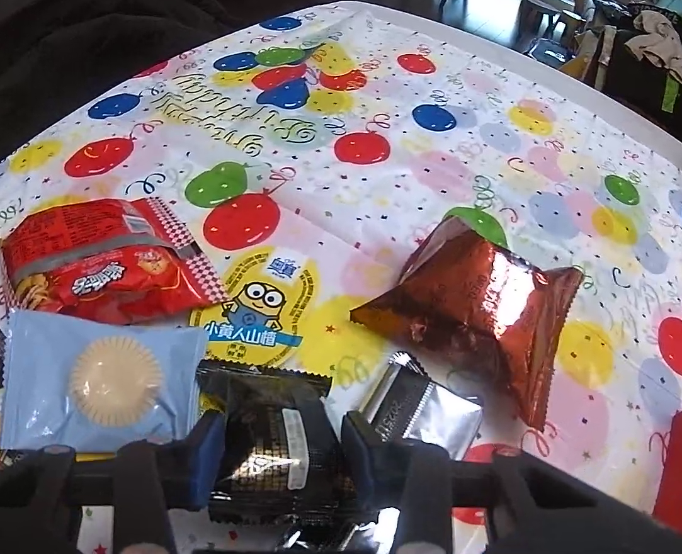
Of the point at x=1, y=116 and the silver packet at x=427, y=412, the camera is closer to the silver packet at x=427, y=412.
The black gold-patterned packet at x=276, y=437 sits 4.9 in from the camera.
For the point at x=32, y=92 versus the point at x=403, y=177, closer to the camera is the point at x=403, y=177.
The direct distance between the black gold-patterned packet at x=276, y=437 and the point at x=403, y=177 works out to 9.0 in.
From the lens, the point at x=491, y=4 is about 126.0 in away.
